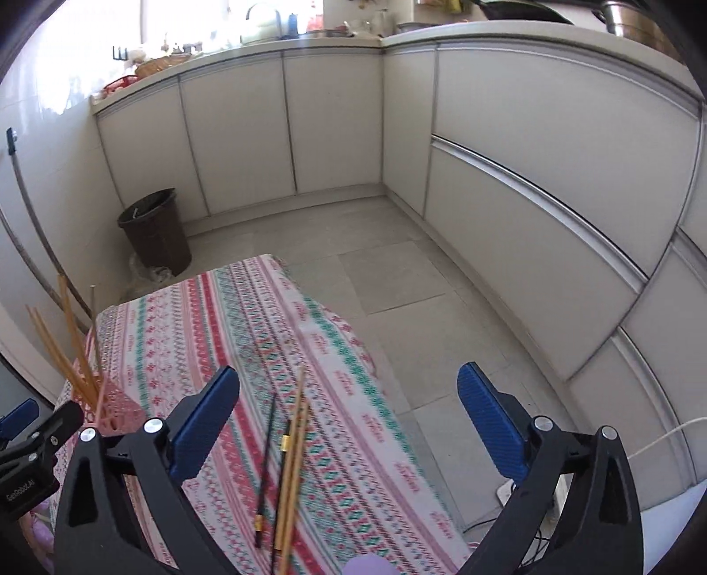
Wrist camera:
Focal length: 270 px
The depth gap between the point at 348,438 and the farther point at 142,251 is 19 inches.
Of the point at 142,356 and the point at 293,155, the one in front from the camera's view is the point at 142,356.
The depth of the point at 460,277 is 33 inches.
